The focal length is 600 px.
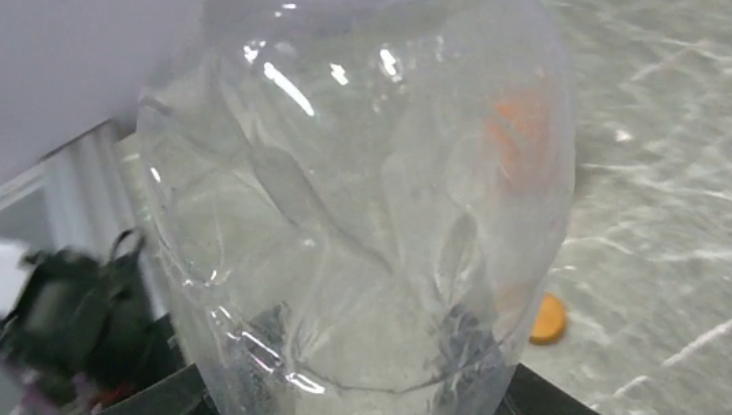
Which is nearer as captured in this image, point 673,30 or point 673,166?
point 673,166

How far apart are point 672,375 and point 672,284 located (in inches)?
2.85

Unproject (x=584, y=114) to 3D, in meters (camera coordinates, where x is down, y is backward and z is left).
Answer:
(-0.085, -0.543, -0.201)

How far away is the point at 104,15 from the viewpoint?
62.1cm

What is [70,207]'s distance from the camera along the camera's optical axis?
2.163ft

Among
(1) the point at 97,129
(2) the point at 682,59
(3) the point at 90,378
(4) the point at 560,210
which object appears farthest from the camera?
(1) the point at 97,129

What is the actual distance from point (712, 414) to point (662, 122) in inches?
9.98

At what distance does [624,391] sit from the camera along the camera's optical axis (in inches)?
16.22

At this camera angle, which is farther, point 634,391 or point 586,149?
point 586,149

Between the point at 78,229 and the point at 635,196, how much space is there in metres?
0.551

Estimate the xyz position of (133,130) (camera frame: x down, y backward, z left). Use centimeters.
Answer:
(-9.1, -73.3, 27.9)

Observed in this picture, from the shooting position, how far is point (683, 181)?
483 mm

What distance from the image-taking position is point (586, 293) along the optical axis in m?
0.457

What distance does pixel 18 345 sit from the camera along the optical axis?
41.0cm

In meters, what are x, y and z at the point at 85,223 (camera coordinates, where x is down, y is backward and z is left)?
(0.018, -0.640, 0.296)

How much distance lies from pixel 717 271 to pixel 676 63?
0.212 meters

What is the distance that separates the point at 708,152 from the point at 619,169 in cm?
7.3

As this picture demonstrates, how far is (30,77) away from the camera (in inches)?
25.06

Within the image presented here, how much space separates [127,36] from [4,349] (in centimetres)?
36.2

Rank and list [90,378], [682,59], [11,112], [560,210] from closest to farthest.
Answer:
[90,378] → [560,210] → [682,59] → [11,112]

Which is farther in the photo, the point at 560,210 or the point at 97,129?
the point at 97,129

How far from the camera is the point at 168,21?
65.2cm

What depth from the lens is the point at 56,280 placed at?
42.8cm
